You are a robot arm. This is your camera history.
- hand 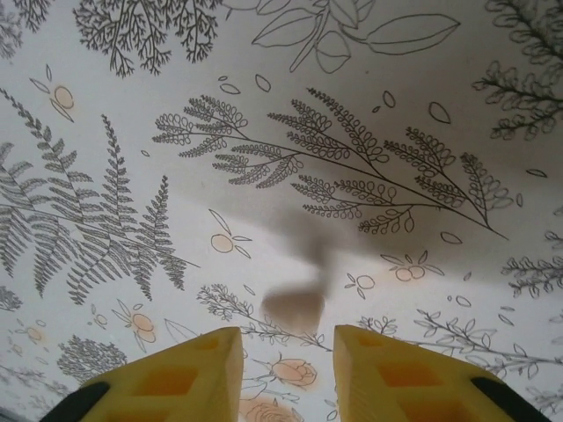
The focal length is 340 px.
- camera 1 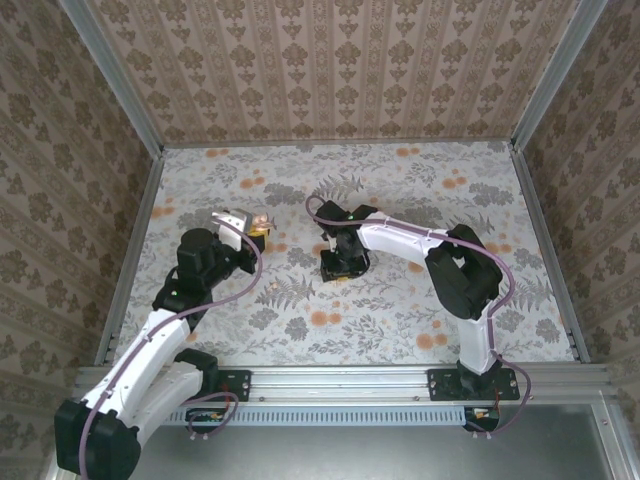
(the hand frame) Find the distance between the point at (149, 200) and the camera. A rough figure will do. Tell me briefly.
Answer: It's 126 mm away.
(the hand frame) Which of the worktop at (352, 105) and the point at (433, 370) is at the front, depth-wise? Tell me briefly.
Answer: That would be the point at (433, 370).
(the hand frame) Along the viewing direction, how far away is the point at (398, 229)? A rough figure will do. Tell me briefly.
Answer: Around 104 mm.
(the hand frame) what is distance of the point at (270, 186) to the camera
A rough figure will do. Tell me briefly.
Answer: Approximately 110 mm.
